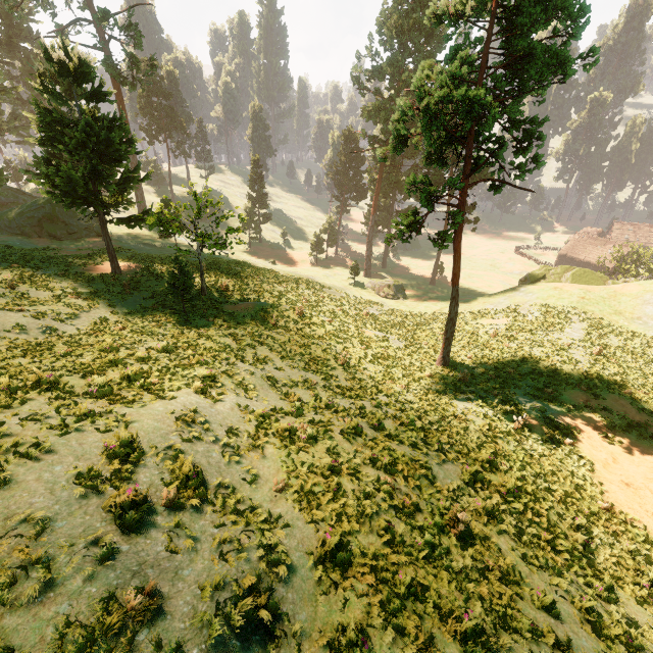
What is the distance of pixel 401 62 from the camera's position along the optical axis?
40375 mm

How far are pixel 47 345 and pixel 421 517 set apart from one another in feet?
47.2

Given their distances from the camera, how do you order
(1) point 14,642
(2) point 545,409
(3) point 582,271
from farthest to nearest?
(3) point 582,271 > (2) point 545,409 > (1) point 14,642

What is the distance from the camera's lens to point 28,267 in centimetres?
2152

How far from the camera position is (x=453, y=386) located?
731 inches

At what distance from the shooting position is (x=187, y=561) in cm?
533

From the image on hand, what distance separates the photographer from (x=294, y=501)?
7539 mm

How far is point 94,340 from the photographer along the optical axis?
13.7 m

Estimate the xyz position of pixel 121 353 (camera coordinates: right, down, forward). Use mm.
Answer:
(-7636, 1009, 12188)

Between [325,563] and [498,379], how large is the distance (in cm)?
1714

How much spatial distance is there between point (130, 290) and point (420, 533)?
22.8m

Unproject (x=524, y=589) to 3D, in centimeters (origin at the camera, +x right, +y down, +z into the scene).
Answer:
(439, 581, 722)

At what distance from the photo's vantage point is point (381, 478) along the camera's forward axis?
29.7 feet

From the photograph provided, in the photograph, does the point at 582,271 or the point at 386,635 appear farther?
the point at 582,271

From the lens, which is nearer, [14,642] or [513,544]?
[14,642]

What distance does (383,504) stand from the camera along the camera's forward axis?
8.16 m

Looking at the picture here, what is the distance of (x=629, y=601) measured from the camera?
8391 mm

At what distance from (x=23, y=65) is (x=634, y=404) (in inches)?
3566

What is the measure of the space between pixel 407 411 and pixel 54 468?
12005mm

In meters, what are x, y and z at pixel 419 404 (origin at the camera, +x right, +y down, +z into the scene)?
(4.39, 3.67, 15.36)

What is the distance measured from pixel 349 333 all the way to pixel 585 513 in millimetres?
15114

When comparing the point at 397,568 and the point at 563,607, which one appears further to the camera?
the point at 563,607

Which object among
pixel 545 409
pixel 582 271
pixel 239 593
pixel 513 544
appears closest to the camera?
pixel 239 593
